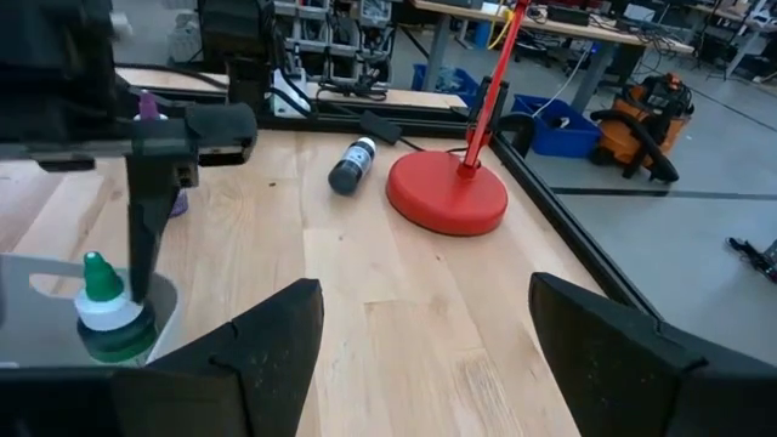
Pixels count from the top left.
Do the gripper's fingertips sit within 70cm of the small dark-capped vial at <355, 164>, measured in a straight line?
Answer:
yep
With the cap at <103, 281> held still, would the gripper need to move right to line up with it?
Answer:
nope
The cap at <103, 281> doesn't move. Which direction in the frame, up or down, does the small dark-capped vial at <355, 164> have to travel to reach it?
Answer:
down
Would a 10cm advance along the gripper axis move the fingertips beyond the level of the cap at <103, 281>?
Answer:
yep
